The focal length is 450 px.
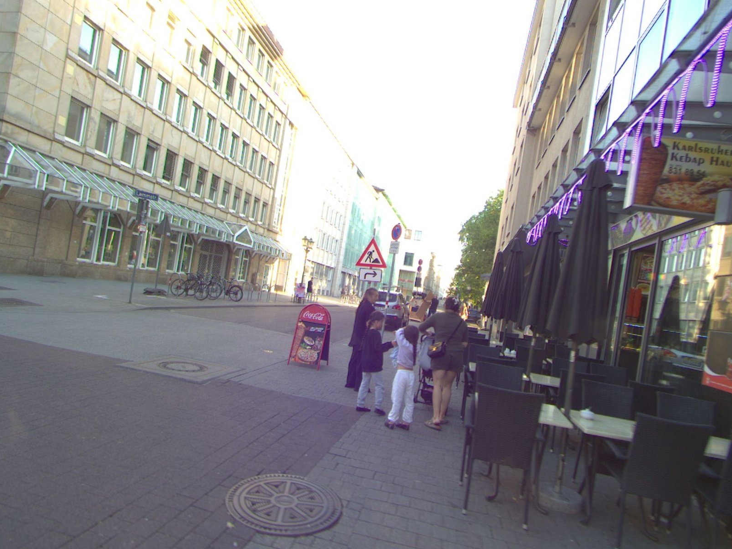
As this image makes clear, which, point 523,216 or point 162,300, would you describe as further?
point 523,216

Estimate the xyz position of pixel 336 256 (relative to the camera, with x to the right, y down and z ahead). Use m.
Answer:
(-3.73, -2.10, 55.63)

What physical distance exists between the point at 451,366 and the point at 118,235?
19.8m

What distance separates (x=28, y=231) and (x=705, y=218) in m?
19.3

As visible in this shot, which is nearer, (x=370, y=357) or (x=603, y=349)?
(x=603, y=349)

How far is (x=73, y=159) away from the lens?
1746cm

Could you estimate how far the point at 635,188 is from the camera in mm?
4533

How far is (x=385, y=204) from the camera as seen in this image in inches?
3151

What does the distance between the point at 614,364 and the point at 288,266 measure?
119 feet

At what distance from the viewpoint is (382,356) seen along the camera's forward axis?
5548 mm

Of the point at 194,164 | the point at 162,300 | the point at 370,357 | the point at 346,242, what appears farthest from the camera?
the point at 346,242

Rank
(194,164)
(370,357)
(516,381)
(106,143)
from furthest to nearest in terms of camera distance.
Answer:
(194,164), (106,143), (370,357), (516,381)

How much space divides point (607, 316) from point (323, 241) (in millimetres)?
47416

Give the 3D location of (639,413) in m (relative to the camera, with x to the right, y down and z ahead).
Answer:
(2.87, 1.41, 4.81)

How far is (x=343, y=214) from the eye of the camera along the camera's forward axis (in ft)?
184

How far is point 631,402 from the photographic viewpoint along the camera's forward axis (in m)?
4.21

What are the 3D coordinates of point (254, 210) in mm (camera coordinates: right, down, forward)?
(-8385, -4559, 33606)

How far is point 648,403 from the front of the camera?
4.83m

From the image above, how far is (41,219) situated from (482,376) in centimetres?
1767

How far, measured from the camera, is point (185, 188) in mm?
24913

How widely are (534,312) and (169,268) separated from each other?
2327 centimetres

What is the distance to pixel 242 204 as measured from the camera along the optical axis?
102 ft

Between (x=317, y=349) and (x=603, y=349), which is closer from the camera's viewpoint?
(x=603, y=349)
